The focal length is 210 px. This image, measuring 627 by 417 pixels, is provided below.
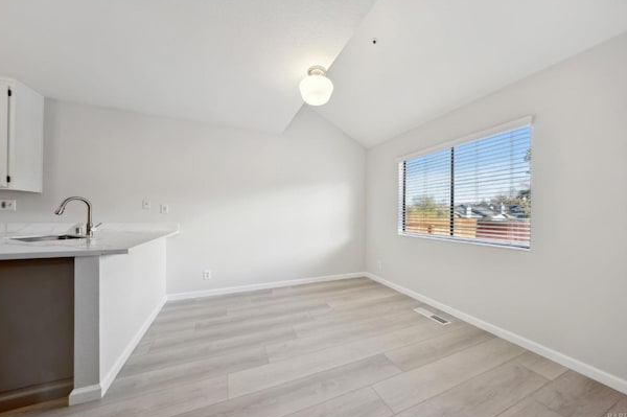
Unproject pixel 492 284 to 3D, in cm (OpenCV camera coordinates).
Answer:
(177, 76, 212)

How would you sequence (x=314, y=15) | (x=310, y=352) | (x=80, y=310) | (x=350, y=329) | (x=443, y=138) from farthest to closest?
(x=443, y=138), (x=350, y=329), (x=310, y=352), (x=314, y=15), (x=80, y=310)

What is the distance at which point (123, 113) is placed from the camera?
2.46 metres

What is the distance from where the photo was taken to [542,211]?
181cm

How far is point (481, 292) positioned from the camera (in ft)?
7.23

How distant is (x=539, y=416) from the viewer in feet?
4.02

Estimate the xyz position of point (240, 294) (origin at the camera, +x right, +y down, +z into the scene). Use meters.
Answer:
(-1.02, 1.20, 2.91)

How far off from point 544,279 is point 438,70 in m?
2.12

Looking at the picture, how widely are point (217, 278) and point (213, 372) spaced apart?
5.06ft

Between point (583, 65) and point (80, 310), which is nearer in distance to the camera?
point (80, 310)

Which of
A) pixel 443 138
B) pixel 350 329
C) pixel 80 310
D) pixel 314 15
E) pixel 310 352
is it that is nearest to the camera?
pixel 80 310

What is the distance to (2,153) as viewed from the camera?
185 centimetres

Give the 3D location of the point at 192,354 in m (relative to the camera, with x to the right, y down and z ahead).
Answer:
(-0.97, 1.17, 1.65)

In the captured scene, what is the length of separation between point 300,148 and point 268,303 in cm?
231

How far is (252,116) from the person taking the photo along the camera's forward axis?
2715mm

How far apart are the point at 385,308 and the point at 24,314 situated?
9.58 ft

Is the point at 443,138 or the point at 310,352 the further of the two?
the point at 443,138

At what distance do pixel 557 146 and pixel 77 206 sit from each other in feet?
15.2

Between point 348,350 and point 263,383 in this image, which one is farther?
point 348,350

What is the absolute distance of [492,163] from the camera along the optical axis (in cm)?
217

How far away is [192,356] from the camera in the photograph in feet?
5.34

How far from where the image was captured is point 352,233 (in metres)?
3.77

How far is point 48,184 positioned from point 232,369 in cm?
274
